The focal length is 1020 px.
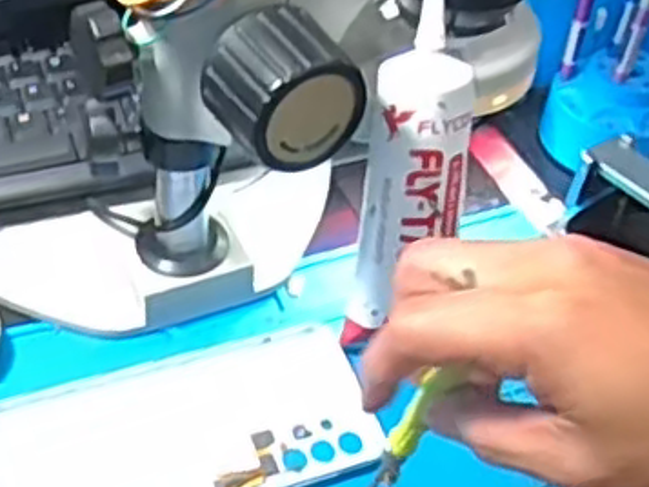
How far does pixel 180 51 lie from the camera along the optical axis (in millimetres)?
387

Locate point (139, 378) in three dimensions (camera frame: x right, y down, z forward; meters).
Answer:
(-0.083, 0.061, 0.449)

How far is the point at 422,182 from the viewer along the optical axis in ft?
1.379

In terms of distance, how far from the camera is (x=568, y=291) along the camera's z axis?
28.8cm

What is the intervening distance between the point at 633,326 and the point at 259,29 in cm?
16.8

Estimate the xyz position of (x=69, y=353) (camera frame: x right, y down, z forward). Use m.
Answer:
(-0.117, 0.051, 0.461)

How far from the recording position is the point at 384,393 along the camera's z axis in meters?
0.330

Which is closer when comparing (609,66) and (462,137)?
(462,137)

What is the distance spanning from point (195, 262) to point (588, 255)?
229mm

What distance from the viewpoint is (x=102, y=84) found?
14.88 inches

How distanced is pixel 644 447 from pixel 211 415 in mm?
213

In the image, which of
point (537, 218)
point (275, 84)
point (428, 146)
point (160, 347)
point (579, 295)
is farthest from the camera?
point (537, 218)

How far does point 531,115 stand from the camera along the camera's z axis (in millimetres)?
600

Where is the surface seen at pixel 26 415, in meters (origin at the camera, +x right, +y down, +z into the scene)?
(-0.128, 0.074, 0.430)

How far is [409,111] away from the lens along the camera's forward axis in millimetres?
404

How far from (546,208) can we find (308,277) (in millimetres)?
150

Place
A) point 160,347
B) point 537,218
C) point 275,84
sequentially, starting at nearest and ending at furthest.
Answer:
point 275,84, point 160,347, point 537,218

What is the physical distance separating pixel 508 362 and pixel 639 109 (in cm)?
30.7

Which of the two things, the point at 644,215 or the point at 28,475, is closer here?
the point at 28,475

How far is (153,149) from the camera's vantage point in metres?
0.432

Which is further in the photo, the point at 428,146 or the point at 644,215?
the point at 644,215

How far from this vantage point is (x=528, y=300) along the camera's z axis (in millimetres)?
290

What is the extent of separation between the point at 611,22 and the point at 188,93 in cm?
27.7
